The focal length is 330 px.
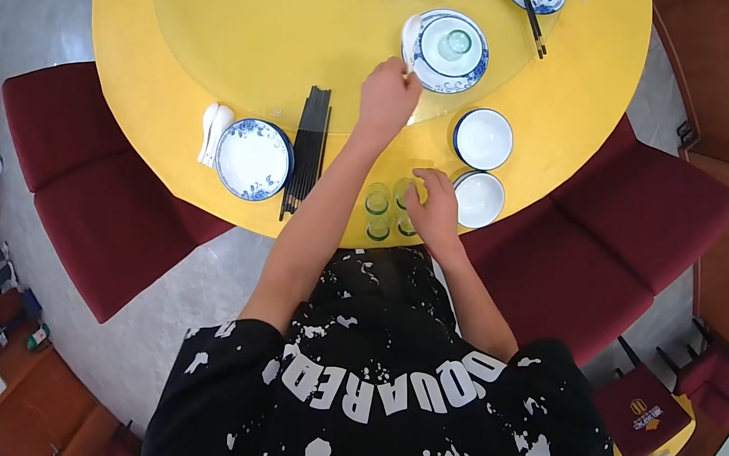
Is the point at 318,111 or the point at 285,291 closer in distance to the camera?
the point at 285,291

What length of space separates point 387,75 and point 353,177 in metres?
0.147

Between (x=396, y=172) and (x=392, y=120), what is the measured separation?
9.02 inches

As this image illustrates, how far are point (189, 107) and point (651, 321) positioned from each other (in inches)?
111.53

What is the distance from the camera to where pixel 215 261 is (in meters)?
1.667

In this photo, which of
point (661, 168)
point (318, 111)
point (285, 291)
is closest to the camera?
point (285, 291)

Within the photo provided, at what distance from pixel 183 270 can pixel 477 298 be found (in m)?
1.681

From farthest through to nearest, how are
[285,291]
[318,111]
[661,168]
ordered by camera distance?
[661,168], [318,111], [285,291]

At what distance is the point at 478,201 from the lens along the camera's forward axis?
0.604 m

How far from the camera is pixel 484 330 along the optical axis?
45.4 cm

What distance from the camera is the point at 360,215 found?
68.6 cm

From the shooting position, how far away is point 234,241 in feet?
5.305

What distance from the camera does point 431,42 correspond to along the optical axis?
507mm

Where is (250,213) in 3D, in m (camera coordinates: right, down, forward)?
(-0.250, -0.029, 0.692)

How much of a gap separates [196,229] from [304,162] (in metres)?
0.527

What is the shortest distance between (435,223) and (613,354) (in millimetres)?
2306

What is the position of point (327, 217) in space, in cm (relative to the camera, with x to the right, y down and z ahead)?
(-4.5, -1.3, 40.5)

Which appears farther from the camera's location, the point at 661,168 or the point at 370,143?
the point at 661,168

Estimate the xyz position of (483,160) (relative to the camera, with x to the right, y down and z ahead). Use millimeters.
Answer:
(218, -122, 565)

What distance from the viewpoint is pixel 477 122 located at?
546mm

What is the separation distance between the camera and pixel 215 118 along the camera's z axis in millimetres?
607

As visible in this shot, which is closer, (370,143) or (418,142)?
(370,143)

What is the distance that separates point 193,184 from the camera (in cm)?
68.1
